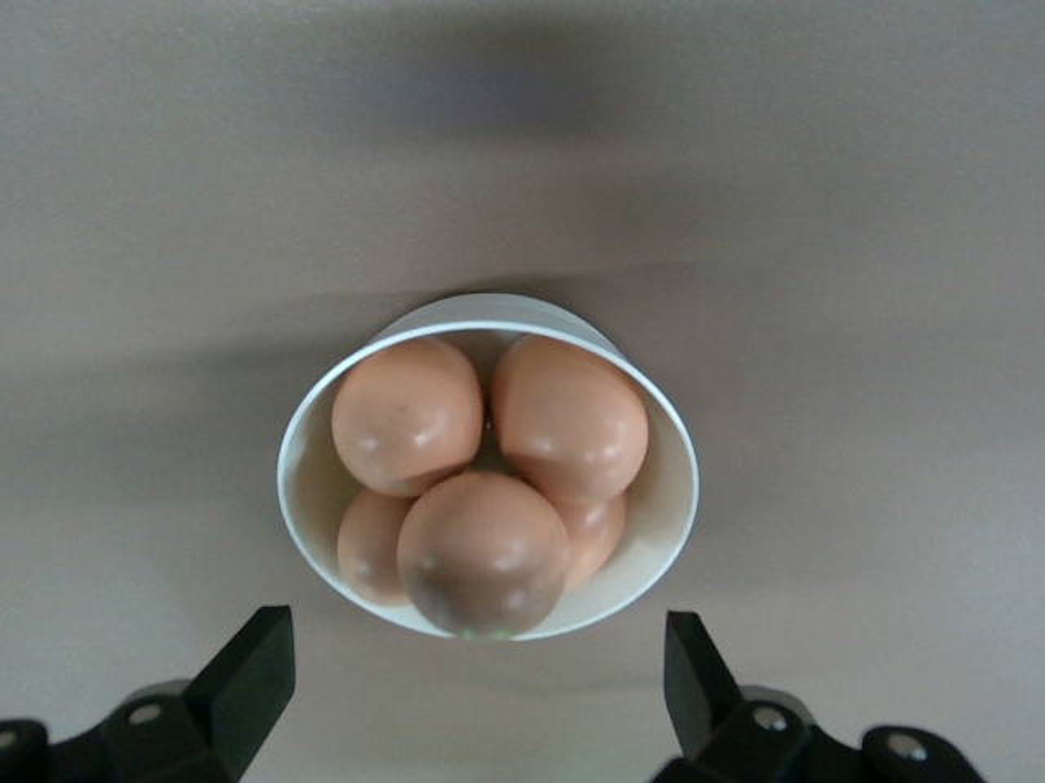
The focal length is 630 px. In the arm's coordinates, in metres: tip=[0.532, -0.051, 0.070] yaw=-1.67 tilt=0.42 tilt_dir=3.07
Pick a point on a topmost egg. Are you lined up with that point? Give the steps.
Topmost egg: pixel (484, 552)
Spot straight below the gripper: (485, 622)
Offset right in the image ≈ 0.001 m
Offset up in the image ≈ 0.020 m
Image right, in the arm's axes = (cos(yaw), sin(yaw)) = (cos(-1.67), sin(-1.67)) = (-0.099, -0.995)
Image up, in the arm's axes = (-sin(yaw), cos(yaw)) = (0.995, -0.099)
Move = offset right × image right + offset up × image up = 0.001 × (-0.099, -0.995) + 0.020 × (0.995, -0.099) = (0.020, -0.003) m
Target = tip + move = (0.532, -0.051) + (0.020, -0.003) = (0.552, -0.054) m
Length of the move = √(0.020² + (-0.003)²) = 0.02022 m
Lined up (within 0.02 m)? 0.02022 ≥ 0.02, so no
